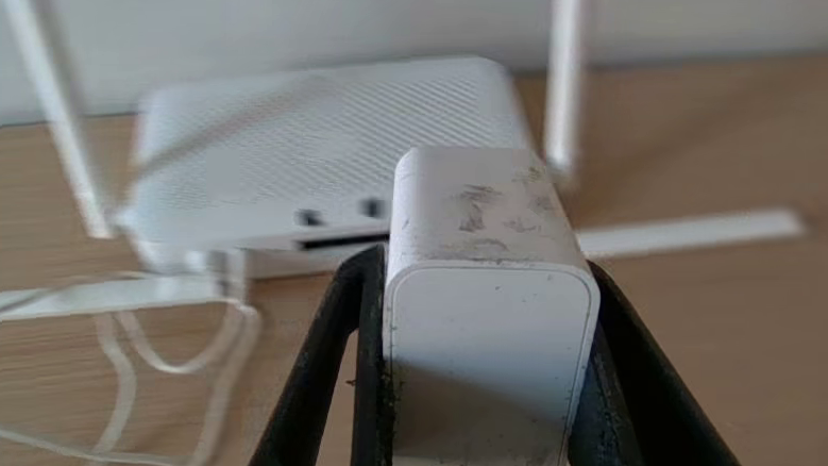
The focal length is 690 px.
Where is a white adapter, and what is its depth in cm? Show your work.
Position in the image: (492, 292)
Edge pixels: (385, 346), (589, 352)
Span in pixels = sqrt((589 - 385)^2 + (352 - 346)^2) = 204 px
Real span: about 2.9 cm
Depth = focal length * real span / span in pixels = 690 * 2.9 / 204 = 9.8 cm
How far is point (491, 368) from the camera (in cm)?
9.8
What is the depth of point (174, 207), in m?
0.344
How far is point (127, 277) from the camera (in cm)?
34.3
